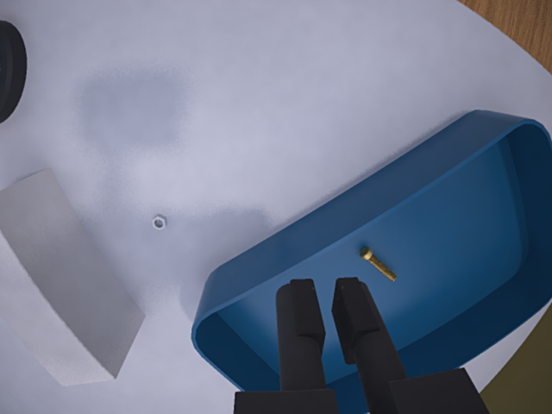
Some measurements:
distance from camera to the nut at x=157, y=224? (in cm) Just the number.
21.3
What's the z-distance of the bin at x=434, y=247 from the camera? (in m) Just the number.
0.224
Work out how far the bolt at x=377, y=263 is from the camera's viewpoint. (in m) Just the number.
0.219
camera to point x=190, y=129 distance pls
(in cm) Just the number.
19.2
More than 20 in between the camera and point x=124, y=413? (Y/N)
N
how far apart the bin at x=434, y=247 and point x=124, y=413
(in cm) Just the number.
39.7
